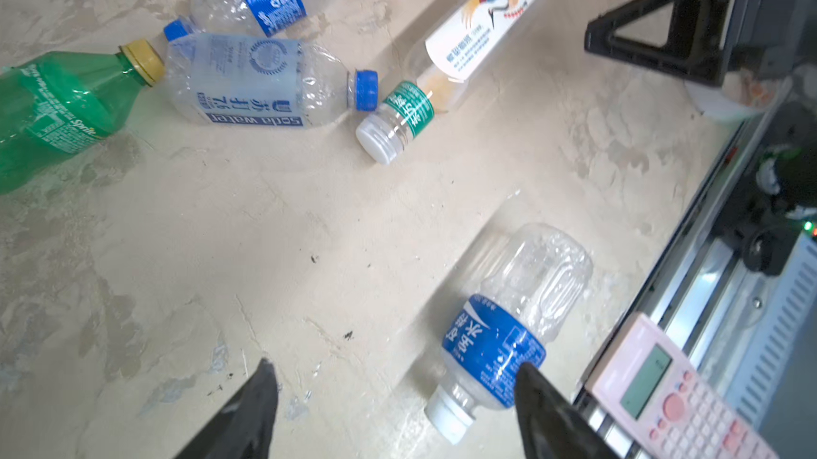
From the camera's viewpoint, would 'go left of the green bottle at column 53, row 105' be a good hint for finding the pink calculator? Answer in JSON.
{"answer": "no"}
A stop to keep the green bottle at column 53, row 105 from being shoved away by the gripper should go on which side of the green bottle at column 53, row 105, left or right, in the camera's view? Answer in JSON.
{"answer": "left"}
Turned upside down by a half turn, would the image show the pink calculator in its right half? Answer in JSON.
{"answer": "no"}
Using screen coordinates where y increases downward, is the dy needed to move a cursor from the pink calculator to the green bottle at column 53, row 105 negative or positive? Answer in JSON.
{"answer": "negative"}
